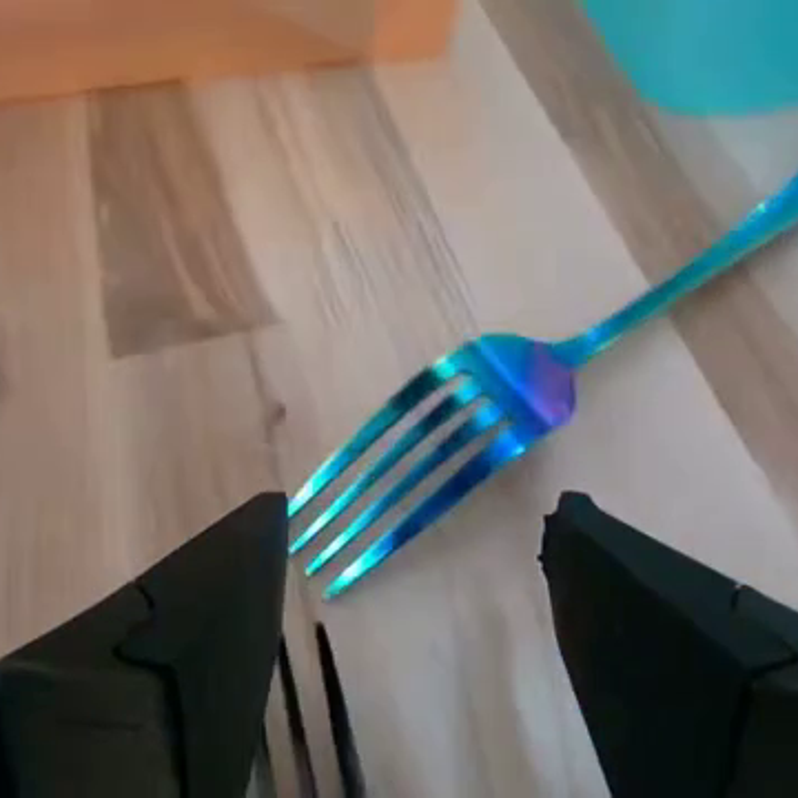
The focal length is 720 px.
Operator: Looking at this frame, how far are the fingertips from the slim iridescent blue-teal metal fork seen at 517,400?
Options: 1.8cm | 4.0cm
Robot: 4.0cm
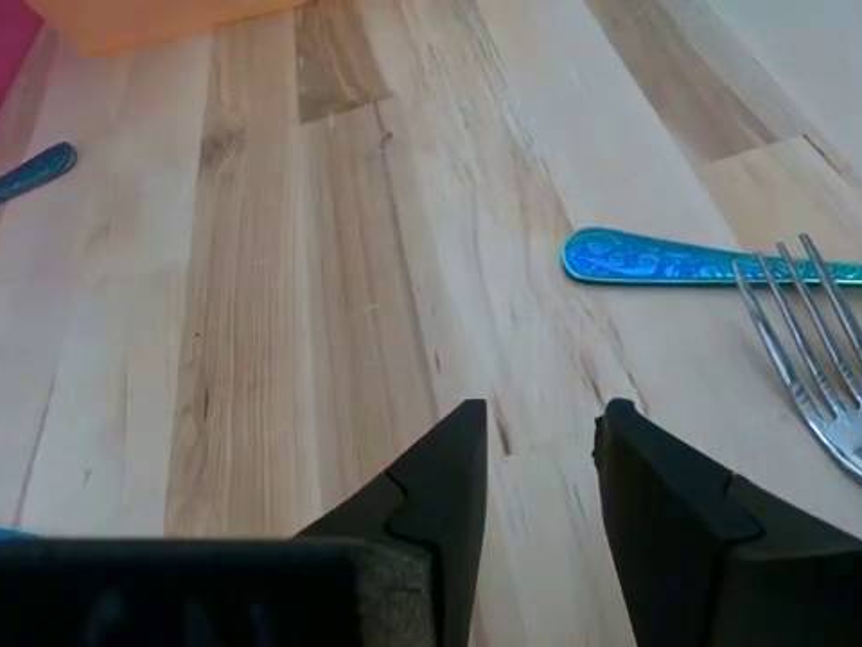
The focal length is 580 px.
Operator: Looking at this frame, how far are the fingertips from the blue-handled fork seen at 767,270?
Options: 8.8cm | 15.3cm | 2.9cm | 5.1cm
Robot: 8.8cm
